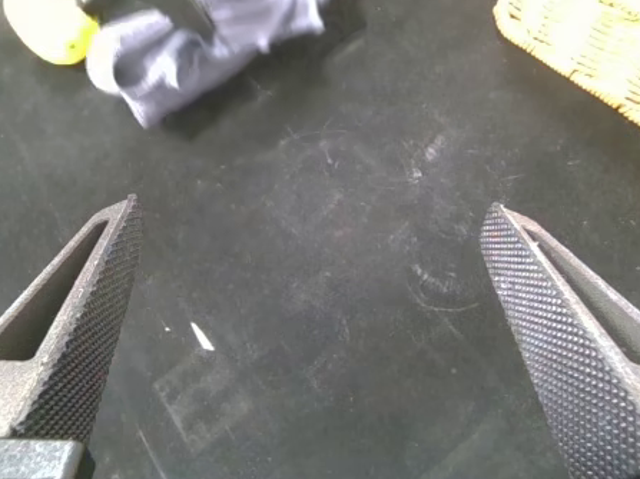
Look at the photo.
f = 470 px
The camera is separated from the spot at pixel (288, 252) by 0.286 m.
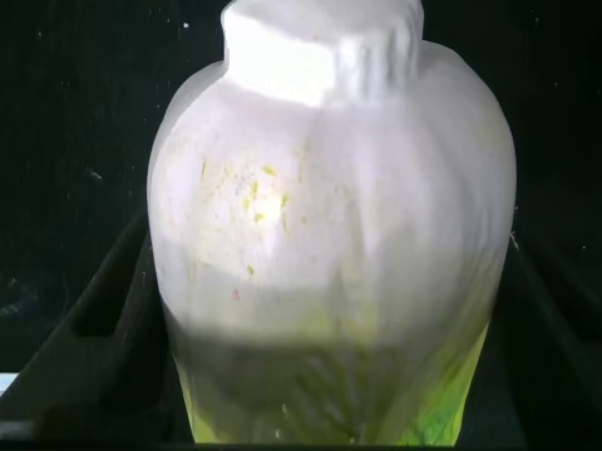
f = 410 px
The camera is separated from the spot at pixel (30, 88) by 0.112 m.
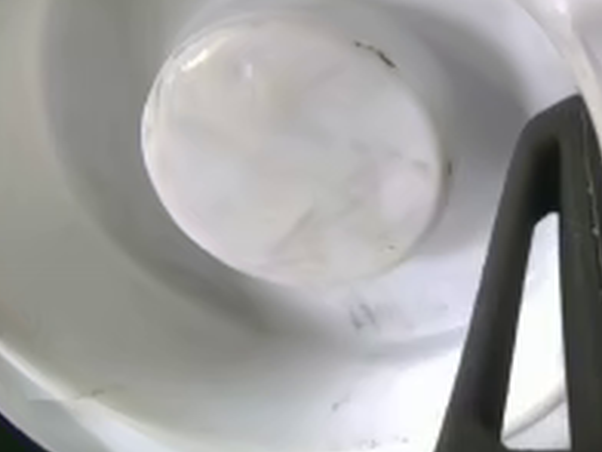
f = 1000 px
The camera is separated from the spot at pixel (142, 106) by 0.149 m.
